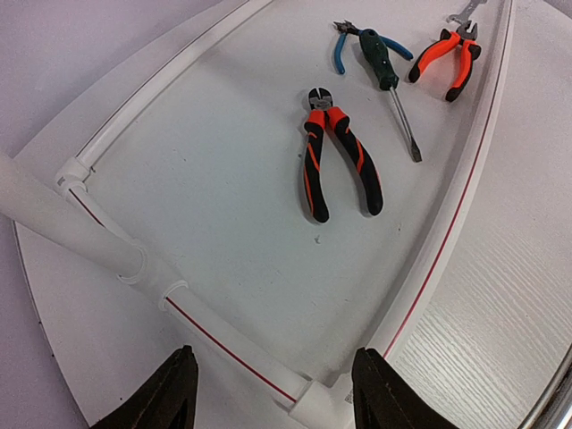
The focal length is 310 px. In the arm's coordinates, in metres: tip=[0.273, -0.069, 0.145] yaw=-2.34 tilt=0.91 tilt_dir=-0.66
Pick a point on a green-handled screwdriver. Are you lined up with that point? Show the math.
Green-handled screwdriver: at (393, 80)
Going straight down, the gripper lands at: (303, 358)
Error right in the picture ≈ 0.116 m
Error up in the picture ≈ 0.275 m
Picture right, in the arm's axes = (cos(yaw), sin(yaw)) = (cos(-2.34), sin(-2.34)) = (-0.696, -0.718)
Picture up, in the arm's axes = (-sin(yaw), cos(yaw)) = (0.718, -0.696)
Move = error right * picture right + error up * picture up = 0.116 * (-0.696, -0.718) + 0.275 * (0.718, -0.696) = (0.117, -0.275) m
Target = tip + move = (0.273, -0.069) + (0.117, -0.275) = (0.390, -0.344) m
Distance to move = sqrt(0.117^2 + (-0.275)^2) = 0.299 m
Lined up (within 0.02 m)? 0.299 >= 0.02, so no
